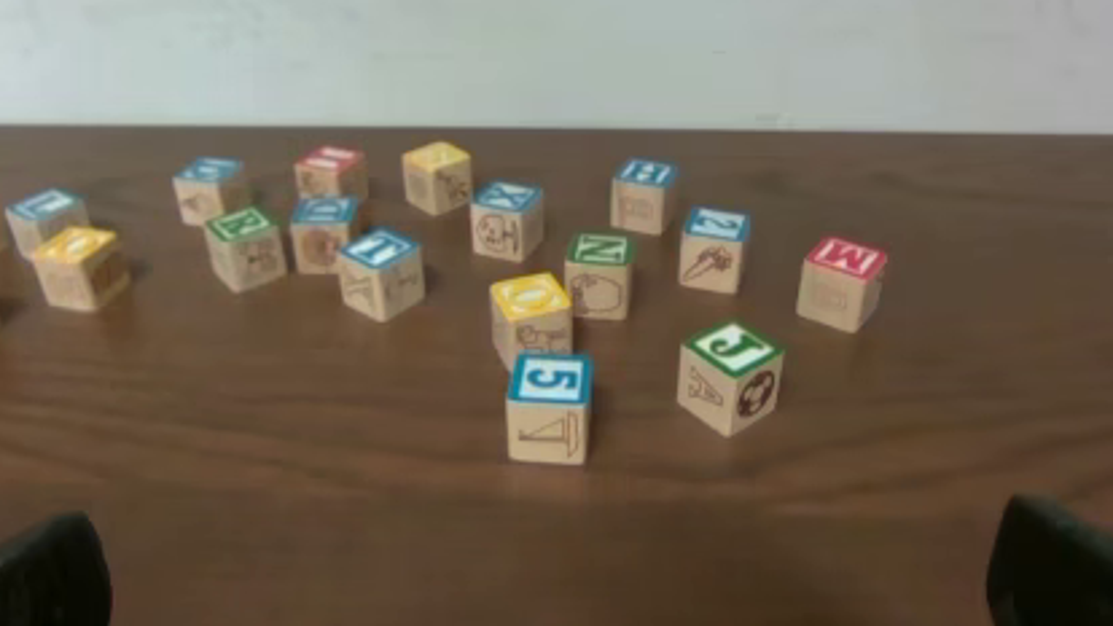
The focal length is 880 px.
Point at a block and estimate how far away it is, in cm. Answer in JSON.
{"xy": [549, 396], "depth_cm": 32.6}
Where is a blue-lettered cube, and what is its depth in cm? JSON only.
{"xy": [383, 275], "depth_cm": 41.0}
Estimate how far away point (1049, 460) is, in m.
0.336
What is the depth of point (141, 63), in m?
0.618
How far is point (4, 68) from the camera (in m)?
0.629
